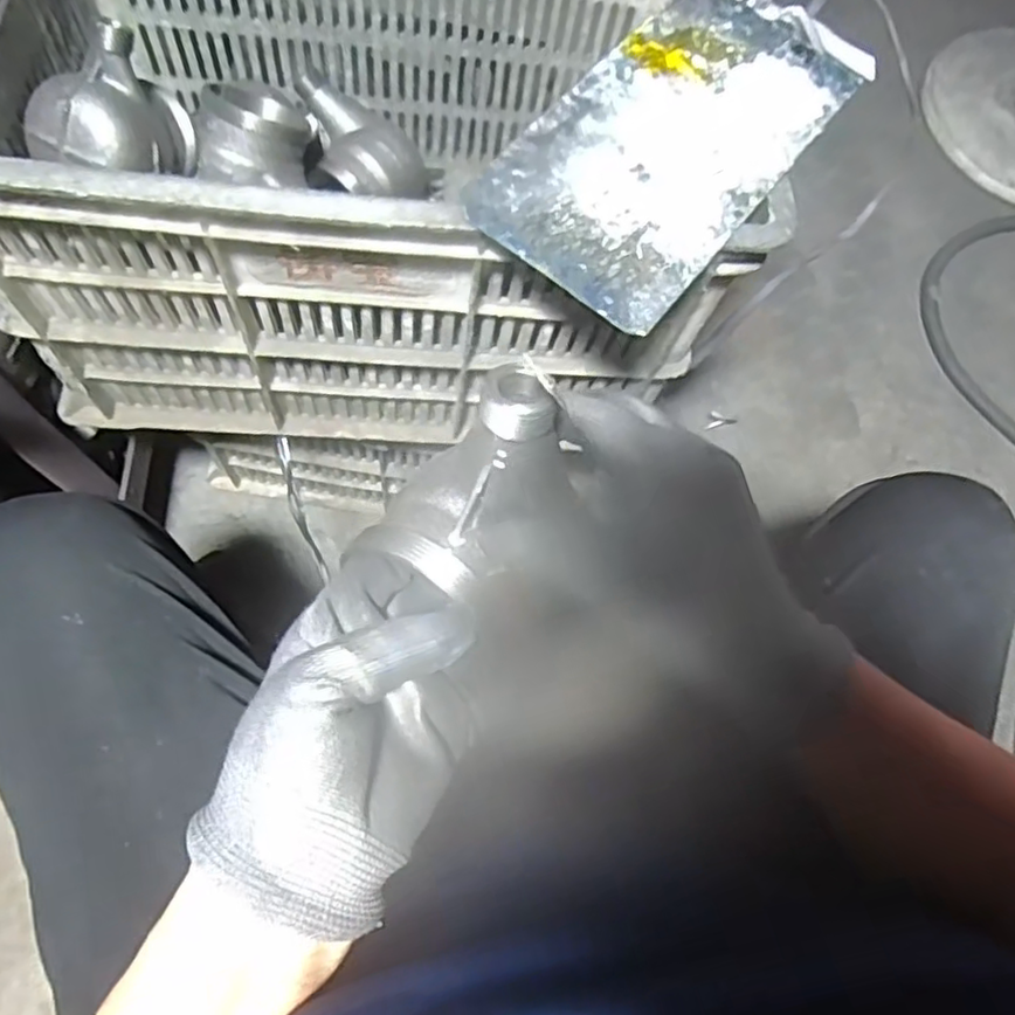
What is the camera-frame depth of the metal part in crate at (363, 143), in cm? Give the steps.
Edges: (297, 86), (429, 175)
Physical size parallel to the image plane ≈ 13.2 cm
Apparent size = √((429 − 297)² + (175 − 86)²) = 159 px
Focal length ≈ 750 px
Distance from the camera = focal length × physical size ÷ apparent size = 750 × 13.2 ÷ 159 = 62.3 cm
